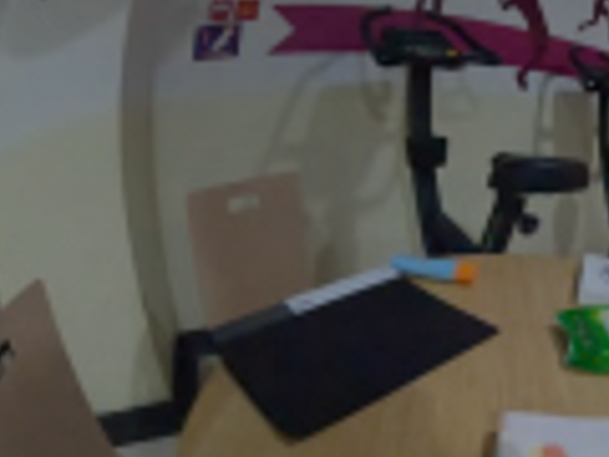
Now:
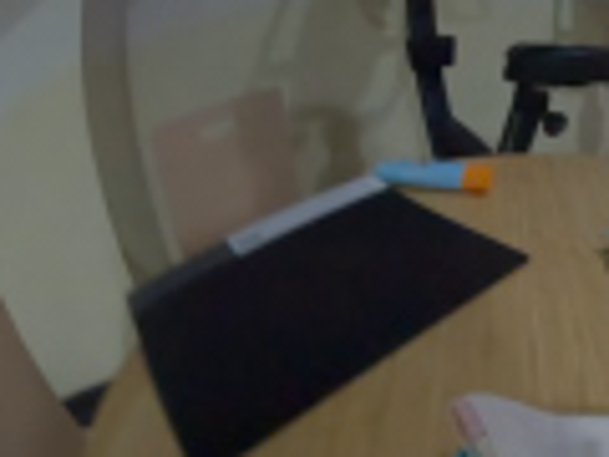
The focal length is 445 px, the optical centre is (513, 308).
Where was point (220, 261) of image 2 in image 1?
[283, 316]
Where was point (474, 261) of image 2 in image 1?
[464, 330]
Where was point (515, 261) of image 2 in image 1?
[490, 331]
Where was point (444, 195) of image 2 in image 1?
[440, 284]
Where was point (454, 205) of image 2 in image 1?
[448, 292]
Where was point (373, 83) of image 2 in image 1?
[372, 173]
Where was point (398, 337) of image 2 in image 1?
[414, 373]
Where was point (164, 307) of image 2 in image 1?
[243, 342]
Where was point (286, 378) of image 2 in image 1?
[344, 391]
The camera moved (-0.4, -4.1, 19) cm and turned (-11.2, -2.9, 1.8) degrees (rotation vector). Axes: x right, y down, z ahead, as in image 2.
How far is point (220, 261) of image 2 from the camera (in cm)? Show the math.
Match in image 1: (283, 316)
Lens distortion: too large to triangulate
Estimated depth ≈ 34.9 cm
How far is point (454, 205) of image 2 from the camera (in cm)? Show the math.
Match in image 1: (448, 292)
Lens distortion: small
Without the rotation = (448, 292) rotated by (11.2, 2.9, -1.8) degrees = (468, 205)
Disparity in x = 468 − 454 = 14 px
Pixels from centre = 468 − 513 = -45 px
Depth = (focal length × move right − pixels from centre × move ahead) ÷ disparity = (445 × (-0.4) − (-45) × 19) ÷ 14 = (-178 − (-855)) ÷ 14 = 677 ÷ 14 = 48.4 cm
